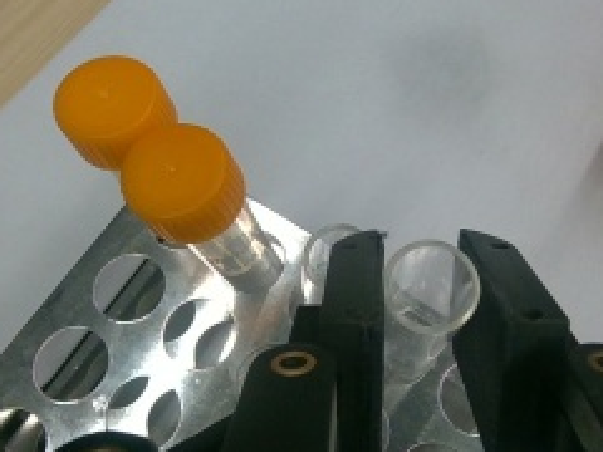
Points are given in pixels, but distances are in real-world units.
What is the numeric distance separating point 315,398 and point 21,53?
300 millimetres

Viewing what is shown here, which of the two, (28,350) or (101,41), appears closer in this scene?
(28,350)

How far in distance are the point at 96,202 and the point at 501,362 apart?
20.7 cm

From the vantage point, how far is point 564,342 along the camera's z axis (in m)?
0.072

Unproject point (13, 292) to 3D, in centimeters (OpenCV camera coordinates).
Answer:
(-11.4, 2.7, 23.3)

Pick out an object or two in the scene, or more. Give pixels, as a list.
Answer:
- uncapped clear tube (430, 290)

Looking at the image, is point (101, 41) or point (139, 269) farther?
point (101, 41)

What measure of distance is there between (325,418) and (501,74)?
235 mm

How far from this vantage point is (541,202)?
0.230 m

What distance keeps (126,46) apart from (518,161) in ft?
0.631

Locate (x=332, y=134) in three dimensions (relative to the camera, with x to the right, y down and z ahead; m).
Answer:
(0.015, -0.041, 0.249)

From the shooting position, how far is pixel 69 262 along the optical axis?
9.28 inches

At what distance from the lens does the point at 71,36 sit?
1.002 ft

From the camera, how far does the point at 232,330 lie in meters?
0.146

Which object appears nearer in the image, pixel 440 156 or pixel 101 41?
pixel 440 156

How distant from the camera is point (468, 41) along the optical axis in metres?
0.263

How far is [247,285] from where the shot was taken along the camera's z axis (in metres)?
0.144

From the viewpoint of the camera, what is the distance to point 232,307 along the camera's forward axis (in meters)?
0.148
